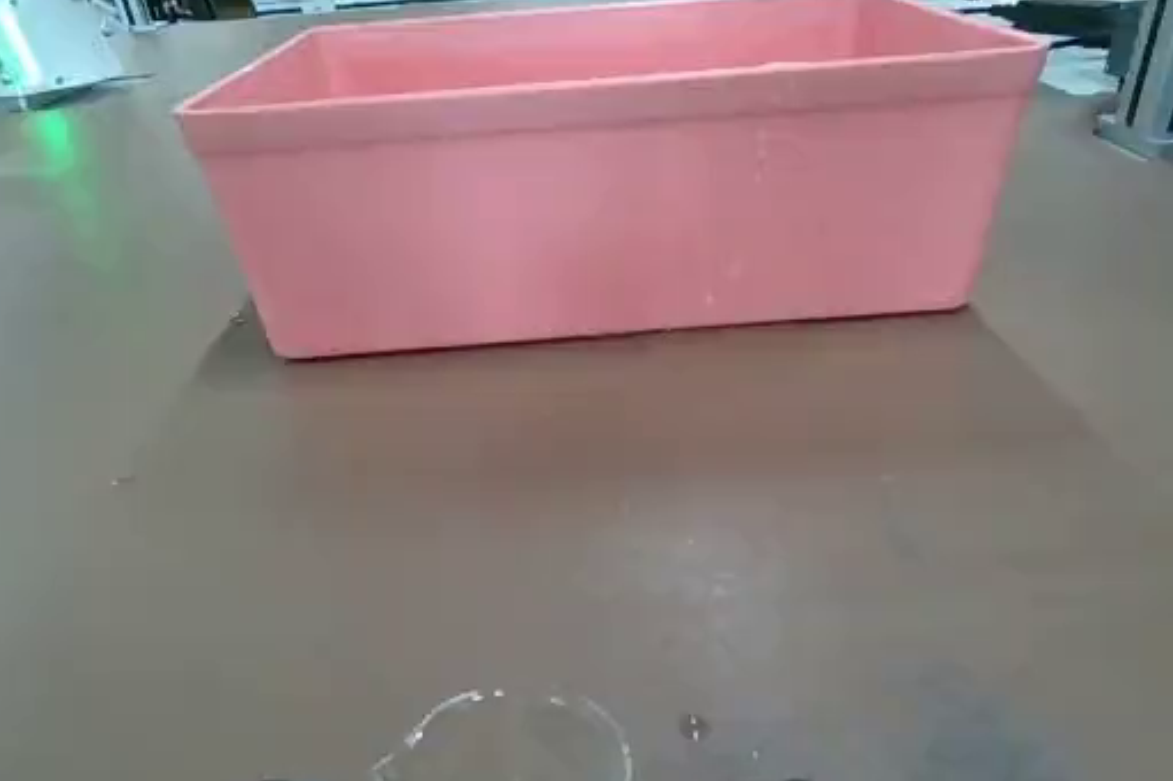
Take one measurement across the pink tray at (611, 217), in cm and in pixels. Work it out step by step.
True size ≈ 30.2 cm
Edges: (214, 199), (1015, 138)
Size in the image = √((1015 - 214)² + (199 - 138)²) = 803 px
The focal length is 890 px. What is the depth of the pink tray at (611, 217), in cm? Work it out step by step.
Depth = focal length × true size / size in the image = 890 × 30.2 / 803 = 33.5 cm
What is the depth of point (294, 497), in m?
0.295
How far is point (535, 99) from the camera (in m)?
0.313
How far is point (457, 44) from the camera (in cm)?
50.9
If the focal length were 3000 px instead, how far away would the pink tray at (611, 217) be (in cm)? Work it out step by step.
Depth = focal length × true size / size in the image = 3000 × 30.2 / 803 = 112.8 cm
